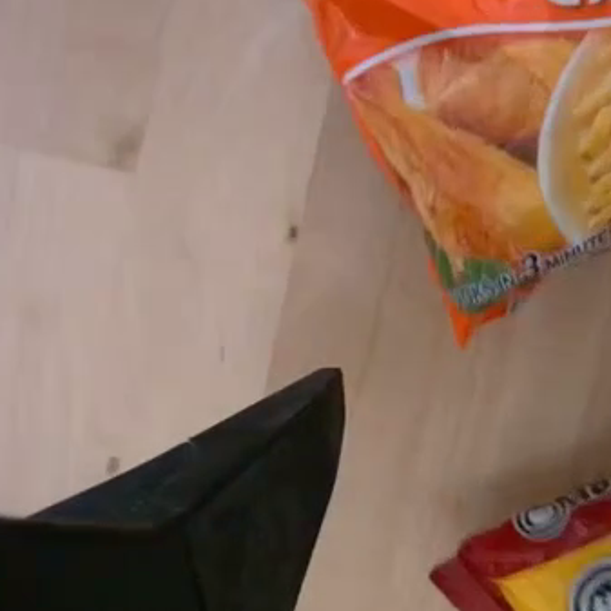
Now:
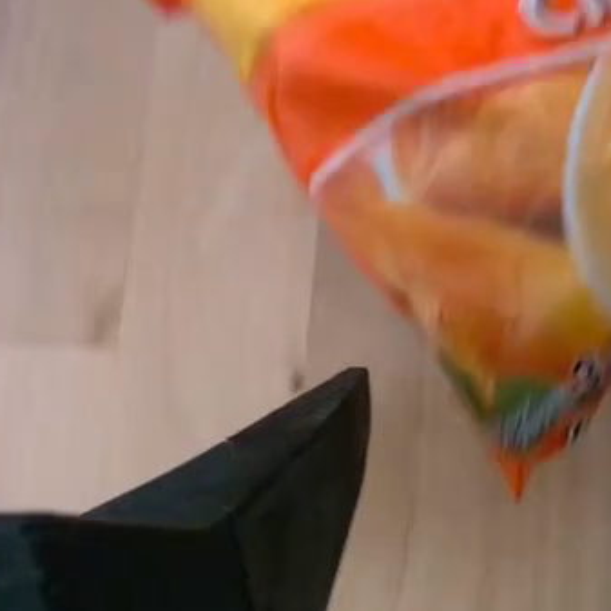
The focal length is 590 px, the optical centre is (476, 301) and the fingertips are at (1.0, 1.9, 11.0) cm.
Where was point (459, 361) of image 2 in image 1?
[439, 240]
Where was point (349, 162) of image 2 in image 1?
[379, 68]
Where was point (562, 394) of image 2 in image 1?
[511, 275]
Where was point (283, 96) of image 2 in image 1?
[333, 2]
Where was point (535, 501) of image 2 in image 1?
[472, 352]
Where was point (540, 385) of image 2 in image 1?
[496, 267]
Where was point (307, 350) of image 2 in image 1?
[304, 212]
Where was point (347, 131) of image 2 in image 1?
[383, 43]
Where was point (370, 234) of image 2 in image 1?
[387, 129]
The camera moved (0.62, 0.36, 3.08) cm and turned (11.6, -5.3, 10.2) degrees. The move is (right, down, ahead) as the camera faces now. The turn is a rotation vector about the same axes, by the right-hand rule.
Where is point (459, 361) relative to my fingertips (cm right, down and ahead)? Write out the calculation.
Match in image 1: (439, 240)
Lens distortion: small
Corrected for the turn = (439, 240) rotated by (-11.6, 5.3, -10.2) degrees = (494, 362)
Parallax in x = 494 - 459 = 35 px
Pixels from centre = 494 - 476 = 18 px
Depth = (focal length * move right - pixels from centre * move ahead) / parallax = (590 * 0.62 - 18 * 3.08) / 35 = (365.8 - 55.44) / 35 = 310.36 / 35 = 8.9 cm
Right of the camera = (x - centre x) * depth / focal length = (459 - 476) * 8.9 / 590 = -0.3 cm
Down from the camera = (y - centre y) * depth / focal length = (361 - 301) * 8.9 / 590 = 0.9 cm
From the fingertips = (right, down, depth) - fingertips = (-0.3, 0.9, 8.9) - (1.0, 1.9, 11.0) = (-1.3, -1.0, -2.1) cm
Between the fingers? maybe
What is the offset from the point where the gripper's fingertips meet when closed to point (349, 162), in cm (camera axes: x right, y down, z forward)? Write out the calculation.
Match in image 1: (379, 68)
Lens distortion: small
Corrected for the turn = (379, 68) rotated by (-11.6, 5.3, -10.2) degrees = (411, 213)
Parallax in x = 411 - 349 = 62 px
Pixels from centre = 411 - 476 = -65 px
Depth = (focal length * move right - pixels from centre * move ahead) / parallax = (590 * 0.62 - (-65) * 3.08) / 62 = (365.8 - (-200.2)) / 62 = 566 / 62 = 9.1 cm
Right of the camera = (x - centre x) * depth / focal length = (349 - 476) * 9.1 / 590 = -2.0 cm
Down from the camera = (y - centre y) * depth / focal length = (162 - 301) * 9.1 / 590 = -2.1 cm
From the fingertips = (right, down, depth) - fingertips = (-2.0, -2.1, 9.1) - (1.0, 1.9, 11.0) = (-3.0, -4.0, -1.9) cm
Between the fingers? no
